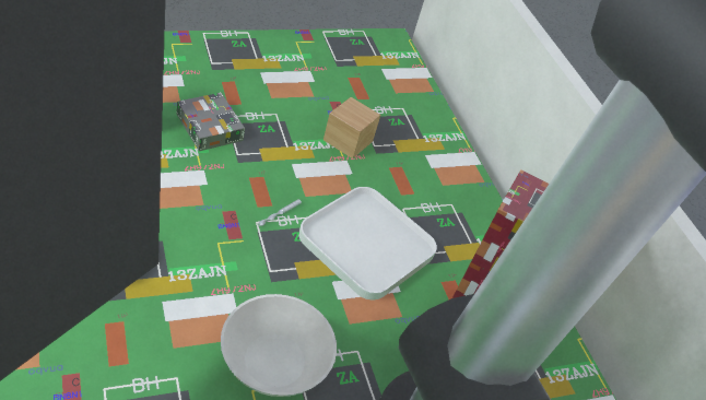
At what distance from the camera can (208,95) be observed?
3.565 ft

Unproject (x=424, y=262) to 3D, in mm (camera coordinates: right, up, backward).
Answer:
(93, -82, -972)

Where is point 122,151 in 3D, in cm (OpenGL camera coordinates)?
(-18.2, 3.8, -58.0)

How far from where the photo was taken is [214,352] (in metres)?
0.828

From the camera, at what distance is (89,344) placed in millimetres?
801

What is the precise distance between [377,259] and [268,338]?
0.193 m

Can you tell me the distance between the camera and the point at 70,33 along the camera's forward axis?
18.25 inches

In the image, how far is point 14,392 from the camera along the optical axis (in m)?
0.746

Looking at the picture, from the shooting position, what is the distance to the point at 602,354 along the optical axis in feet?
3.158

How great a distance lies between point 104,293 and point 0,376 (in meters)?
0.113

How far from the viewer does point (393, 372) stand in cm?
86.1

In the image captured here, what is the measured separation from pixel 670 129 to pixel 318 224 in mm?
581

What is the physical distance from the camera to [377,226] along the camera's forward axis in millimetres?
1009

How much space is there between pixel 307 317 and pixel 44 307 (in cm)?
32.0

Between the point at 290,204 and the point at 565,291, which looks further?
the point at 290,204
